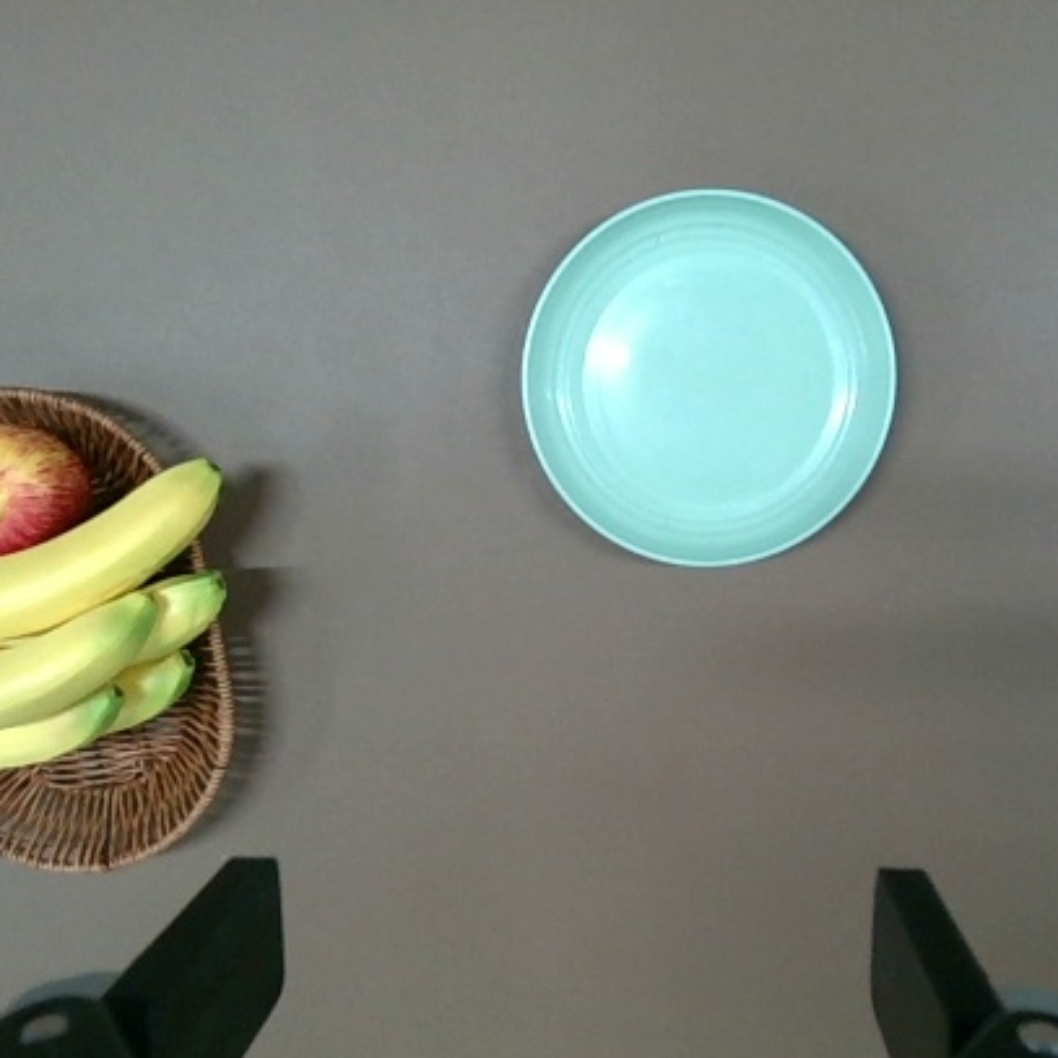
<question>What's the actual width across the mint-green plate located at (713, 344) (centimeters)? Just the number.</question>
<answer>19.8</answer>
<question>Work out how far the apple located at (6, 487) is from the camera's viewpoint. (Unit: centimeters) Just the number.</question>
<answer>50.9</answer>
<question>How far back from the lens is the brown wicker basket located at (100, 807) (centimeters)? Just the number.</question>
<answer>59.6</answer>
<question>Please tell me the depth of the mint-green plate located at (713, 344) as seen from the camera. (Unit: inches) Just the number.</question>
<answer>21.7</answer>
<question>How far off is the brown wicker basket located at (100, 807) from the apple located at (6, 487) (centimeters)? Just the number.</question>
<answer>20.5</answer>
